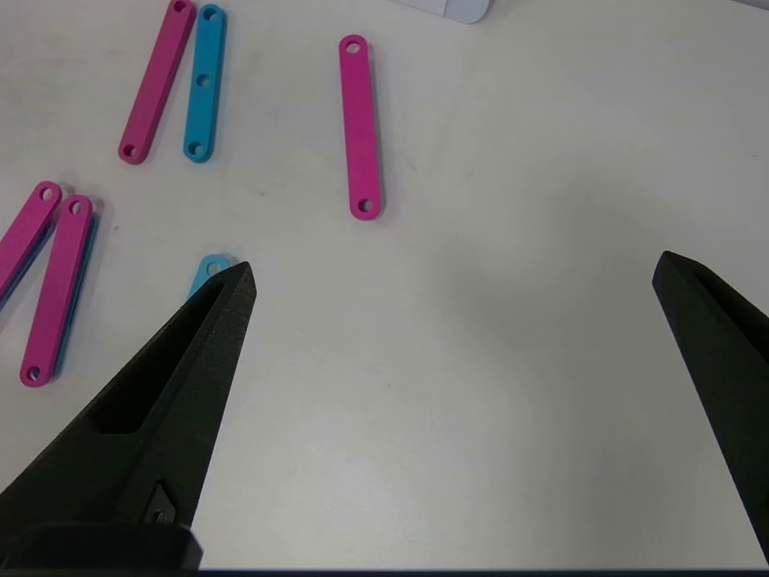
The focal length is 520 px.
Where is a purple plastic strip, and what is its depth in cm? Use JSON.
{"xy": [78, 209], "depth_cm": 35.7}
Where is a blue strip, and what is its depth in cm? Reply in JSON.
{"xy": [203, 113], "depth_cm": 36.0}
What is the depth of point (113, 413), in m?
0.080
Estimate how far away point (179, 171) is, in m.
0.363
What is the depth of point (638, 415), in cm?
31.3
